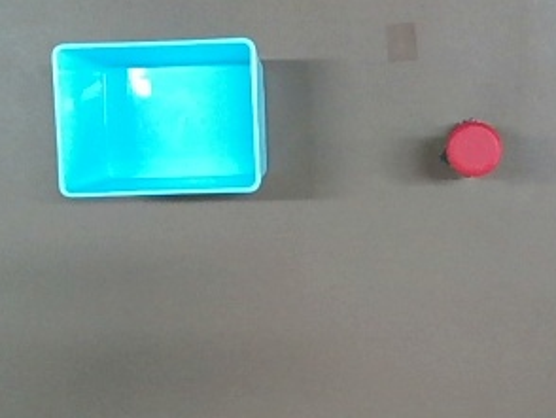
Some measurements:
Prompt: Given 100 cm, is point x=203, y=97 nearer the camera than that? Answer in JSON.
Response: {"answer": true}

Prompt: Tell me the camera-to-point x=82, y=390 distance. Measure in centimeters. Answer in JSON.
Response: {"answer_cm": 63.4}

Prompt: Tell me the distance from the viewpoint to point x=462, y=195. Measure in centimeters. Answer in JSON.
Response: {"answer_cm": 57.5}

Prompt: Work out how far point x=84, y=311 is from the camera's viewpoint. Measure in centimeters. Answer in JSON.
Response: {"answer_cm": 62.8}

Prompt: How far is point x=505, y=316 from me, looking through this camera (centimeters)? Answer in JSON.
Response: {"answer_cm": 57.8}

